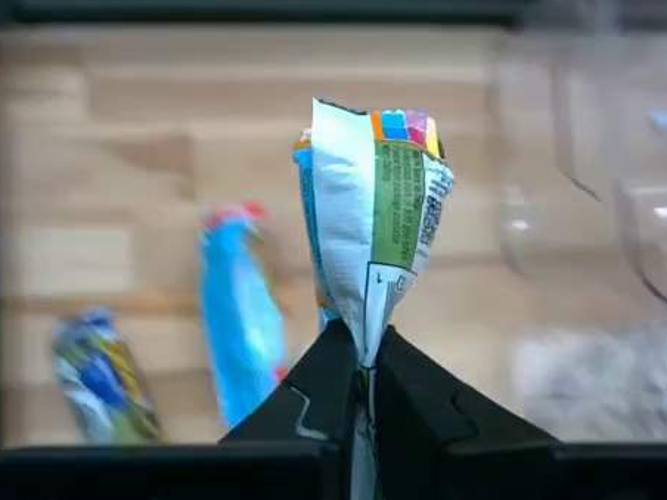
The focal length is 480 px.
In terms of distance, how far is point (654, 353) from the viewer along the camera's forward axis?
291 millimetres

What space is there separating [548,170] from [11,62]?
0.31 metres

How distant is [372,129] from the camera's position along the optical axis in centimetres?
10.2

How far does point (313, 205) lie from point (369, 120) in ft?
0.07

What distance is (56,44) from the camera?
0.819ft

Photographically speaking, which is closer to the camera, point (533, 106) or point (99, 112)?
point (99, 112)

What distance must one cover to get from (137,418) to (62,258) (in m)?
0.09

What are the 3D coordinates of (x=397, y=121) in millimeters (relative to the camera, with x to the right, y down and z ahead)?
(14, -28, 104)

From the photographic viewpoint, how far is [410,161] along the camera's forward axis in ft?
0.33

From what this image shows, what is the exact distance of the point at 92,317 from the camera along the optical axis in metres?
0.24

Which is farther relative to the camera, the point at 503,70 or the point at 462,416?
the point at 503,70

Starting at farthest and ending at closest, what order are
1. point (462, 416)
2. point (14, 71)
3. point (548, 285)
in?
1. point (548, 285)
2. point (14, 71)
3. point (462, 416)

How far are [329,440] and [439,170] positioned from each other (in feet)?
0.21

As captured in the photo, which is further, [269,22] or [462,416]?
[269,22]

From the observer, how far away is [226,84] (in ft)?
0.87

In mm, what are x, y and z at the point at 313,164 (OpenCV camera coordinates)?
(-4, -17, 98)

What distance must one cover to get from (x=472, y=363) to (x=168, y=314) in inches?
6.79

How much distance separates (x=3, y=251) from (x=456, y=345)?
250 millimetres

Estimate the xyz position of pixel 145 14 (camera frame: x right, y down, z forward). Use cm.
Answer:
(-10.2, -12.7, 25.4)

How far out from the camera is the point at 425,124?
4.15 inches

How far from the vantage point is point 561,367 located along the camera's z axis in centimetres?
28.3

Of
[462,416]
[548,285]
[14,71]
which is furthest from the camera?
[548,285]

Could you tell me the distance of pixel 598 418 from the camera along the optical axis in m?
0.28
